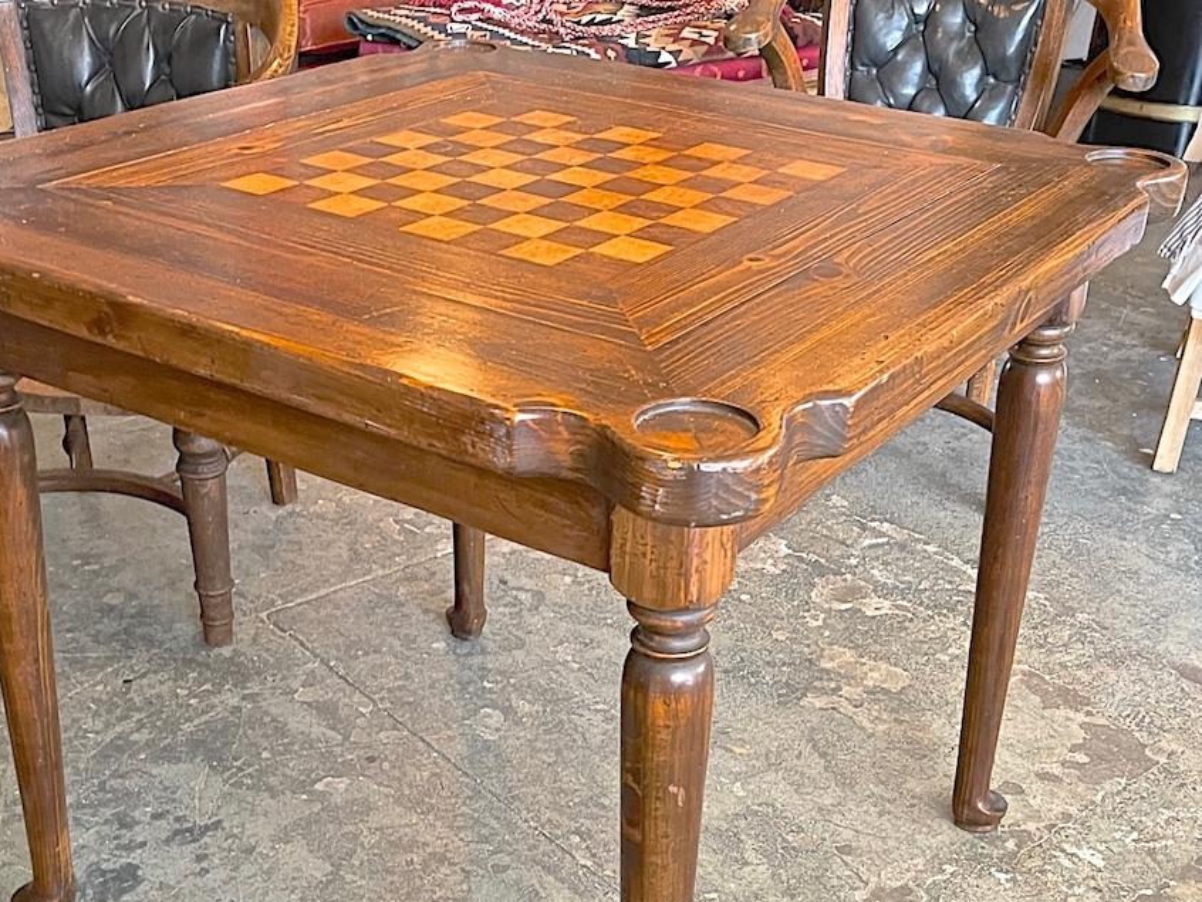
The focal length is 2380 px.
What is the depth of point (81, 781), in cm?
306.7
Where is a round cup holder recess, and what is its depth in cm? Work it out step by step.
Location: (698, 421)
Edges: (635, 416), (762, 425)
Size in the image = √((762 - 635)² + (425 - 416)²) = 127 px
Actual size ≈ 10.3 cm
Distance = focal length · actual size / size in the image = 2380 · 10.3 / 127 = 193.0 cm
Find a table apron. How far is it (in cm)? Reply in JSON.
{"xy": [314, 441], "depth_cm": 217.3}
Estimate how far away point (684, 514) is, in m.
1.897
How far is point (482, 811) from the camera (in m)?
2.991
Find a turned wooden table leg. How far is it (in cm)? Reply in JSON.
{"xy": [657, 845], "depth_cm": 211.1}
